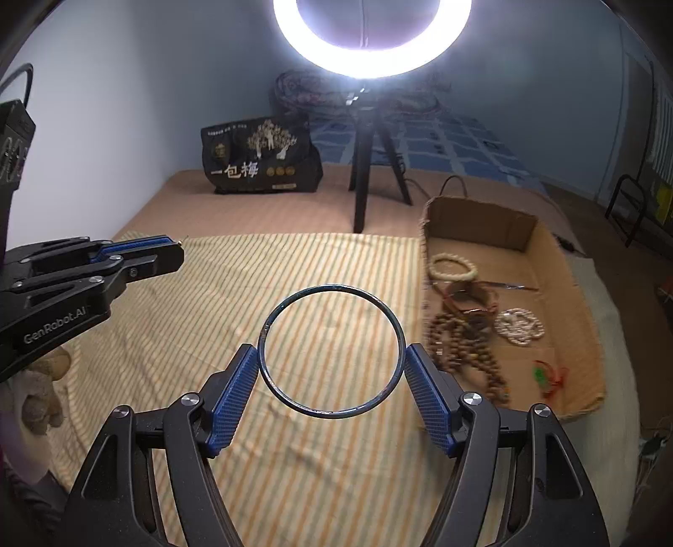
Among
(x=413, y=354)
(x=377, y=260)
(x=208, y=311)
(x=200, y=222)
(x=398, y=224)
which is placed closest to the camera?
(x=413, y=354)

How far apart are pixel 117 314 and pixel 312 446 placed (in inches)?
12.60

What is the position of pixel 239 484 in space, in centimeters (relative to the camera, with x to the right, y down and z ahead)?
(-7.3, 16.2, 14.7)

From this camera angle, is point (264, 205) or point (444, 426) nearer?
point (444, 426)

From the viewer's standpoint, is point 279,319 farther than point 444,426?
Yes

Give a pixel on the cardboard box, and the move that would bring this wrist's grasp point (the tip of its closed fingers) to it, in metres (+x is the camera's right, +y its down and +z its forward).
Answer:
(525,240), offset (0.265, -0.090, 0.149)

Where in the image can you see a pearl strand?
[519, 326]

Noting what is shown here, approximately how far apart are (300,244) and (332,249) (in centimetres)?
4.5

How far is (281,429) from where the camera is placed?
18.1 centimetres

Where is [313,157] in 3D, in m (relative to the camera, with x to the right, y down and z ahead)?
(-0.030, -0.216, 0.420)

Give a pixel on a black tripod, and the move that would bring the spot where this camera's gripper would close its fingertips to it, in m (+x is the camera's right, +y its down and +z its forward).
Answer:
(363,177), offset (0.043, -0.176, 0.203)

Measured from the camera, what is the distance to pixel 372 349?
0.227m

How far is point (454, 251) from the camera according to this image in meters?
0.300

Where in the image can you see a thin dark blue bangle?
(269, 324)

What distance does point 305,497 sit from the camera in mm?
142

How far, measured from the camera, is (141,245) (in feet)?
0.382

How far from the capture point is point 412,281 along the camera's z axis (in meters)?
0.280

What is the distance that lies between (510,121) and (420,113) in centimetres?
77.3

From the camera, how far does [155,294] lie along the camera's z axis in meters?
0.297

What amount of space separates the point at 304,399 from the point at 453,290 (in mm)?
182

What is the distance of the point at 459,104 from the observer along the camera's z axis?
3.587 feet
